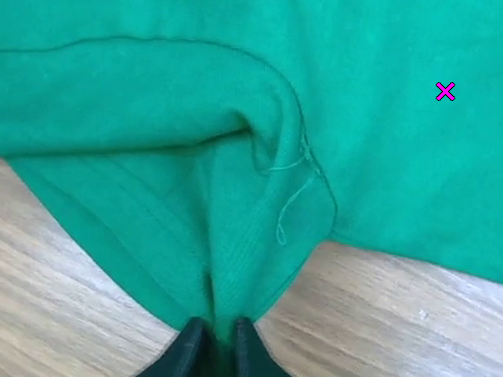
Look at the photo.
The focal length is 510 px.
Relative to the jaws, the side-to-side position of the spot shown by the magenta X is eight centimetres right.
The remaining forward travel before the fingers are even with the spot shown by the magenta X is nine centimetres.
